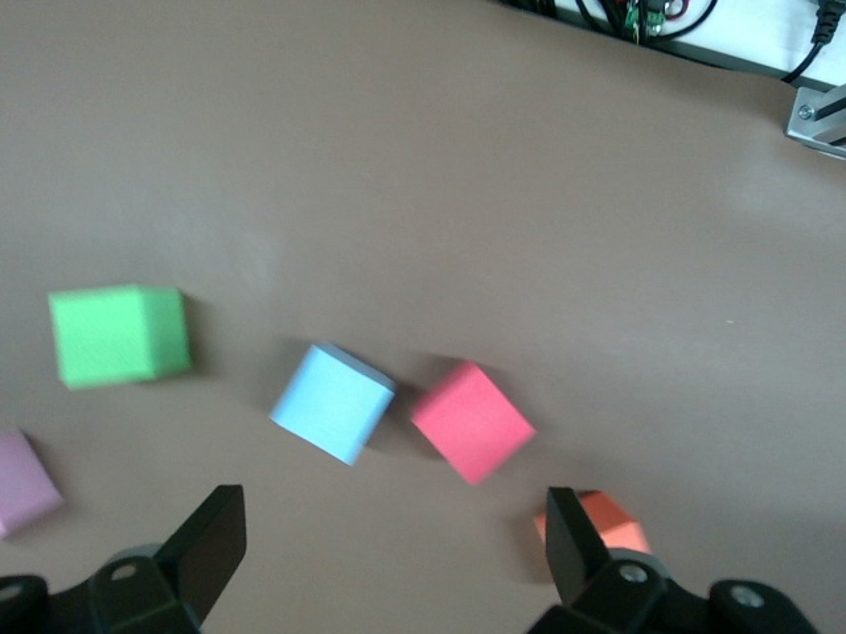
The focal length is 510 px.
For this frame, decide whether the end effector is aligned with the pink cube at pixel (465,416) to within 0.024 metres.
Nope

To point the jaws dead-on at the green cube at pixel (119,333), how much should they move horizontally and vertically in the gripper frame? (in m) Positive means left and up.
[0.199, 0.039]

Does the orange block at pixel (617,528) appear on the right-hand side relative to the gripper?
Yep

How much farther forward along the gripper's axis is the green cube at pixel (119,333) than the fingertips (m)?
0.185

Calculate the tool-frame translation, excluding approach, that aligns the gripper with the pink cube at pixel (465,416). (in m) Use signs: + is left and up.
[-0.037, -0.020]

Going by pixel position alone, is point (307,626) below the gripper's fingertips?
Yep

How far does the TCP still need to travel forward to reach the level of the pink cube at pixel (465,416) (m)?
0.193

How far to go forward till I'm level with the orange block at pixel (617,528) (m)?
0.193

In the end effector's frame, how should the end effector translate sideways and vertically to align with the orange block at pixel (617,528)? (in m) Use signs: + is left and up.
[-0.147, -0.103]

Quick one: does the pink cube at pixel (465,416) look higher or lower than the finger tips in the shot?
Higher

